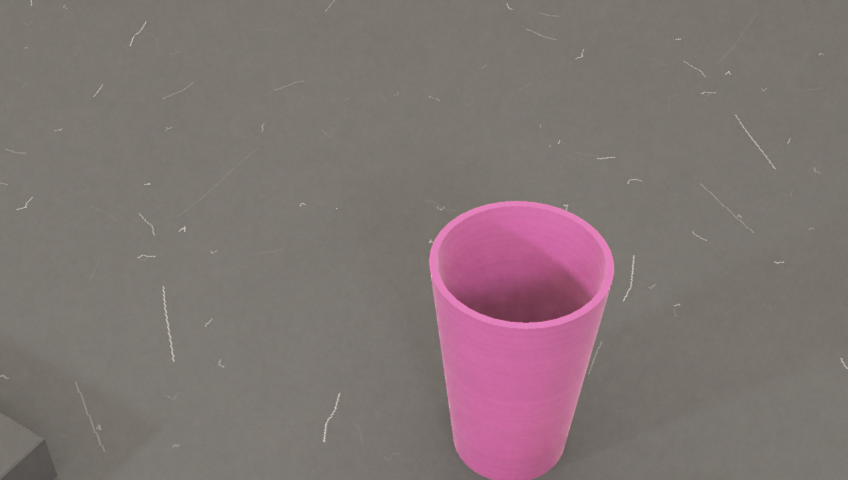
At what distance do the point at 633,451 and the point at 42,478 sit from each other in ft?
0.85

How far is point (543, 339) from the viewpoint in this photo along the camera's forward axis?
453mm

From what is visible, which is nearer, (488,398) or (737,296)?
(488,398)

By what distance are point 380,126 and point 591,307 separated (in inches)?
11.46

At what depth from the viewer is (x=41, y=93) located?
742mm

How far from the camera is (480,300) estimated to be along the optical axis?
523 millimetres

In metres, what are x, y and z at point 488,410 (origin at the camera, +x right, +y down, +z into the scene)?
(0.026, 0.069, 0.492)

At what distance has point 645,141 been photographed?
0.70 metres

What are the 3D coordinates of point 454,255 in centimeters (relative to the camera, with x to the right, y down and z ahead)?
(1.2, 0.6, 49.6)

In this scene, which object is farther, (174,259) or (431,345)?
(174,259)

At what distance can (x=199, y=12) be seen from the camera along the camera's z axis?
31.84 inches

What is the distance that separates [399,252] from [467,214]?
14.7 cm

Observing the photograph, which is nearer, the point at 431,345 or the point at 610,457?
the point at 610,457

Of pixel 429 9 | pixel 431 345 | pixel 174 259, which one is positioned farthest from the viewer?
pixel 429 9

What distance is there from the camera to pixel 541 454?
51.7 cm

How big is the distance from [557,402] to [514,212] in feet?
0.26

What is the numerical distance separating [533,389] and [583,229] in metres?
0.07

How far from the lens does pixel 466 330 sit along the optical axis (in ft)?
1.51

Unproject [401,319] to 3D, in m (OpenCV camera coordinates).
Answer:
(-0.011, 0.039, 0.601)

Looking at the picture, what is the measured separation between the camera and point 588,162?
2.267ft

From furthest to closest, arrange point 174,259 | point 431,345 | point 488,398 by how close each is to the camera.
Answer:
1. point 174,259
2. point 431,345
3. point 488,398

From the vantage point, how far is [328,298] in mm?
612

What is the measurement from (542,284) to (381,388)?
0.10 metres
